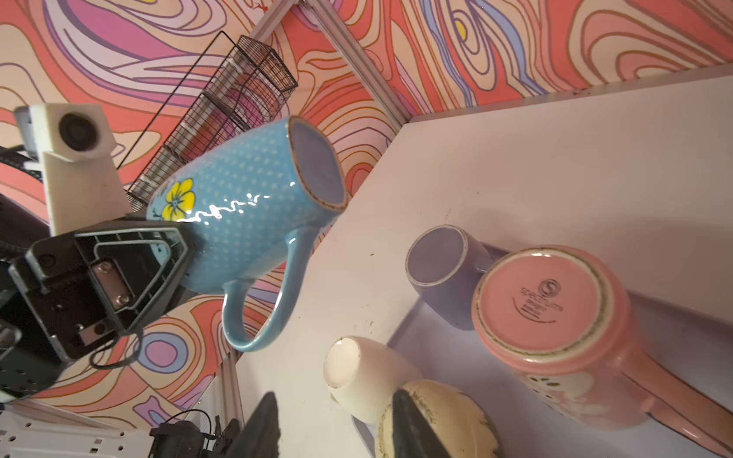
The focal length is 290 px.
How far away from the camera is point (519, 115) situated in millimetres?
509

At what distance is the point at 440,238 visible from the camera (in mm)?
338

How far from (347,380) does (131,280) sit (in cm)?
20.5

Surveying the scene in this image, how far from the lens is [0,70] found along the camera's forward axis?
0.425 m

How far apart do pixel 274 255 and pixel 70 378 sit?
78.3 cm

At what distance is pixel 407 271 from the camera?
1.112 feet

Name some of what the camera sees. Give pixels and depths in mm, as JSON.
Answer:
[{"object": "beige mug", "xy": [471, 424], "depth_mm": 230}]

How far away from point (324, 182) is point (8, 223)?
0.241m

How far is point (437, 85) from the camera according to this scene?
66.2cm

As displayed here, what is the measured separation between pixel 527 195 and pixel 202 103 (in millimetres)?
584

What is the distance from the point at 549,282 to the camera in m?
0.209

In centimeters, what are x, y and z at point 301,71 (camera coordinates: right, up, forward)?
(-15.7, 34.2, 67.9)

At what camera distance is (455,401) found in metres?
0.242

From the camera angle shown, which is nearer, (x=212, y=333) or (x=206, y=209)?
(x=206, y=209)

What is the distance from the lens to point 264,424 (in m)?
0.073

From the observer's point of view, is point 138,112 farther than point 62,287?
Yes

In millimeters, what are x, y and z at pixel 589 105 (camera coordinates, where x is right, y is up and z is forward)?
(286, 151, 431)

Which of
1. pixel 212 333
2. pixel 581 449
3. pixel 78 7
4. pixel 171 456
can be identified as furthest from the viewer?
pixel 212 333
